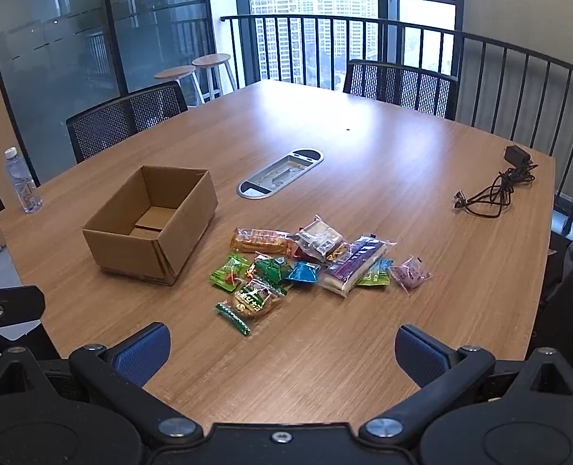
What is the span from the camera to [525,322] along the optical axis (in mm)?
436

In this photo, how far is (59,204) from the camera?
76.9 centimetres

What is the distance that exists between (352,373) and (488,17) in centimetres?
187.6

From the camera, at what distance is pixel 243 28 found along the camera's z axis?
2.387m

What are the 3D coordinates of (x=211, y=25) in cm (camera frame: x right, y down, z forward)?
(-58.7, -164.8, 240.7)

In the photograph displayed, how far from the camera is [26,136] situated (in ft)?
5.671

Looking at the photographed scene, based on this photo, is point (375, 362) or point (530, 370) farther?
point (375, 362)

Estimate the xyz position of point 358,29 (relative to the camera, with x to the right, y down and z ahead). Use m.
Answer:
(0.437, -1.225, 1.851)

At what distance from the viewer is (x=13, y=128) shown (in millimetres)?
1622

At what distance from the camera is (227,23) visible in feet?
8.004

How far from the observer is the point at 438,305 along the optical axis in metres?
0.481

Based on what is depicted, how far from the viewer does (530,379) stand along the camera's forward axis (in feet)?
0.211

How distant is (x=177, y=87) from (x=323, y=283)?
1031mm

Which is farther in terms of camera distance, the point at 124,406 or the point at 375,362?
the point at 375,362

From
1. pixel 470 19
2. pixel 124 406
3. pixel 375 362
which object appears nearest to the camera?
pixel 124 406

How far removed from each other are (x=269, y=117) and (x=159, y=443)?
3.599ft

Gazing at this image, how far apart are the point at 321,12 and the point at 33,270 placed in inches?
91.75

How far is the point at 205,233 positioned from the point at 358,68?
3.333 ft

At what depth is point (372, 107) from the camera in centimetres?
110.8

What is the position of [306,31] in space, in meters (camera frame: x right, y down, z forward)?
(0.137, -1.328, 2.064)

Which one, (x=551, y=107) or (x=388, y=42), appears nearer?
(x=551, y=107)

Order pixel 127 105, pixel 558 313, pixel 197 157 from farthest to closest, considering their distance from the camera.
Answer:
pixel 127 105
pixel 197 157
pixel 558 313

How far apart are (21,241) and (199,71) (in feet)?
6.533
